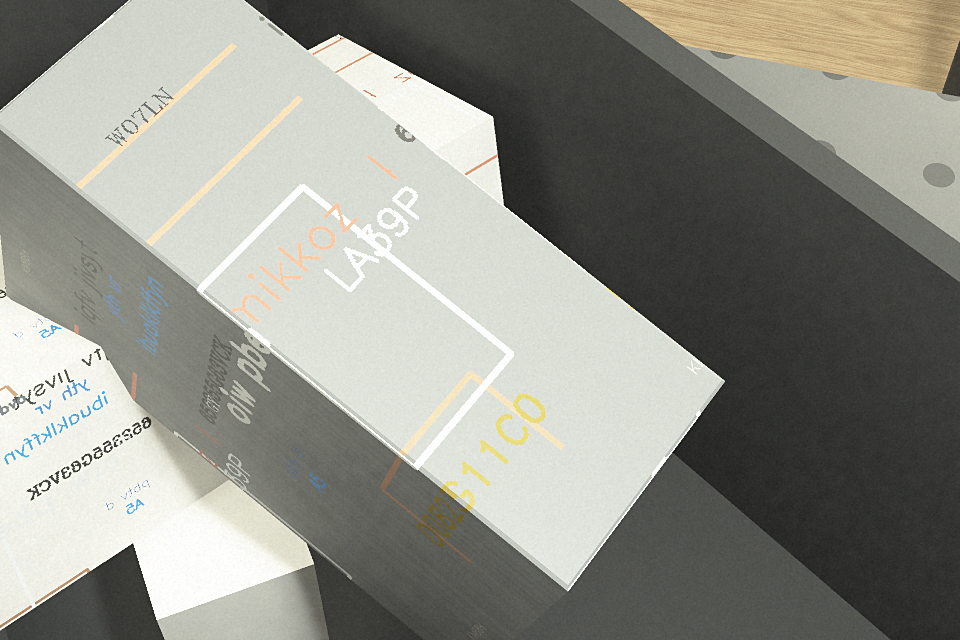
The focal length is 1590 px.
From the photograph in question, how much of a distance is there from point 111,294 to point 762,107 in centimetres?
16.8

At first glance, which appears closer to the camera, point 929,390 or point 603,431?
point 603,431

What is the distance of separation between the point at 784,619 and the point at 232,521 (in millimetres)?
178

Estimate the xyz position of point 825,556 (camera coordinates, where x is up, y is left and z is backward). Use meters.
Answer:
(-0.074, -0.109, -0.501)

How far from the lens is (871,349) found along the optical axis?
41.7cm

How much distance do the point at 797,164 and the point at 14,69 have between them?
0.256 meters

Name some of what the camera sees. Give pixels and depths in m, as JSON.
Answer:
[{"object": "block", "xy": [230, 573], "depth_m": 0.449}]

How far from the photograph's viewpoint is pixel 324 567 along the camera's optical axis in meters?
0.511

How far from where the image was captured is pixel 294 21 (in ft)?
1.858

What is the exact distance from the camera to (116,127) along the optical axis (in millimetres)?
352

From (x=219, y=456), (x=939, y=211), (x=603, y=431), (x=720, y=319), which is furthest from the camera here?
(x=939, y=211)

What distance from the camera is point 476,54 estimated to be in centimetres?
48.2

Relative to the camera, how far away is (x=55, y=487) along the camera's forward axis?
421mm

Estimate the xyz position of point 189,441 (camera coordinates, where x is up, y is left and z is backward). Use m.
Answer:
(-0.032, 0.077, -0.421)

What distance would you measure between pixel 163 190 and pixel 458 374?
0.249 ft

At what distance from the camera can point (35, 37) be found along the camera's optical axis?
19.87 inches

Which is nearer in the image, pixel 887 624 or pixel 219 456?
pixel 219 456

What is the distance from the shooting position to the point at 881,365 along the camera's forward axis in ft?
1.370
